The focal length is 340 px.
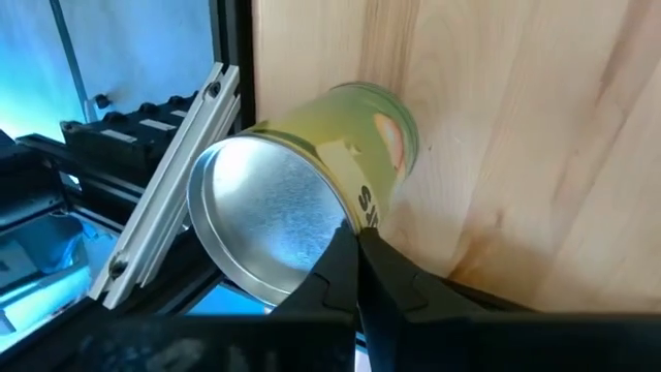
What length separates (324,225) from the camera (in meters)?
0.116

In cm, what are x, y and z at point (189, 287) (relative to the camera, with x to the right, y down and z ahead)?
(-8.0, 5.9, 18.9)

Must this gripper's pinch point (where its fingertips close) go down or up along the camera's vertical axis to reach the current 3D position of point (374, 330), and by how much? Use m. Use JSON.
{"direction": "down", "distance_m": 0.018}

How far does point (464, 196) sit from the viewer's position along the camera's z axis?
17.5 cm

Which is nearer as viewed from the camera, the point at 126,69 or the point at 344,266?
the point at 344,266

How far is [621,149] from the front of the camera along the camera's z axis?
0.138 meters

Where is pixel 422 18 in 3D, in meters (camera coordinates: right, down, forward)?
(0.041, -0.074, 0.148)

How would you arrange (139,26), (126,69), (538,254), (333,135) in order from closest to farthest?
(333,135), (538,254), (139,26), (126,69)

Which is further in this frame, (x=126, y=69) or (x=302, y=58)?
(x=126, y=69)

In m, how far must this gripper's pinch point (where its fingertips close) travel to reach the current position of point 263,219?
0.039

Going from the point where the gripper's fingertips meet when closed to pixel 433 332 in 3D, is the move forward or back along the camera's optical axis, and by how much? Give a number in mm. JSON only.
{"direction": "back", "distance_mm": 60}

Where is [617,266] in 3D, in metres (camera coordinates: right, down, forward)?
(0.137, 0.039, 0.158)

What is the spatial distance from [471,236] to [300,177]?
117 millimetres

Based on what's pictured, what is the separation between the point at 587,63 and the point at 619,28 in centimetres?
1.4

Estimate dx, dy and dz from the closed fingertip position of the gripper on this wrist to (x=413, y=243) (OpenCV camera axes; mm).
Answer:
(39, 17, 91)

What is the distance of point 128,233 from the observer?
0.562 ft

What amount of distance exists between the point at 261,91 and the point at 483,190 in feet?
0.447

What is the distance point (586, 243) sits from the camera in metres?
0.159

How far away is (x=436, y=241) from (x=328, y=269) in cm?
13.7

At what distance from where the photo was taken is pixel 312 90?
0.186m

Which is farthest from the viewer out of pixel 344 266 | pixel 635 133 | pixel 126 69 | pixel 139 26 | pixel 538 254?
pixel 126 69

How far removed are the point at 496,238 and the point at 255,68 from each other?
16.4 cm

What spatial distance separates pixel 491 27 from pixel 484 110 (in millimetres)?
35

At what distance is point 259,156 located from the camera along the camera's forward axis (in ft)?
0.376

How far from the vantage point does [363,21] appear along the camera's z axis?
159 millimetres

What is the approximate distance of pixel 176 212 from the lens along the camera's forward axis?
0.185 meters

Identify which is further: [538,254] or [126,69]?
[126,69]
